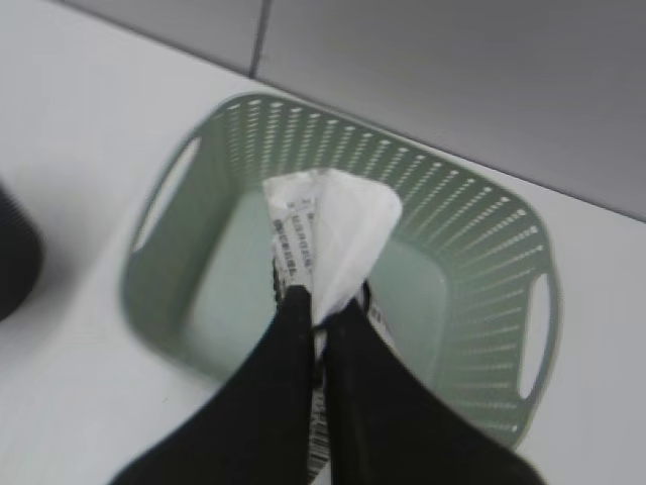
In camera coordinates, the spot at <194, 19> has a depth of 14 inches.
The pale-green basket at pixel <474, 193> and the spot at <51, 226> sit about 10 inches from each other.
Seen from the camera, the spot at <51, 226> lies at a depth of 12 inches.
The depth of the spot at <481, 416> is 10 inches.
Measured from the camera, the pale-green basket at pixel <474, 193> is 11 inches away.
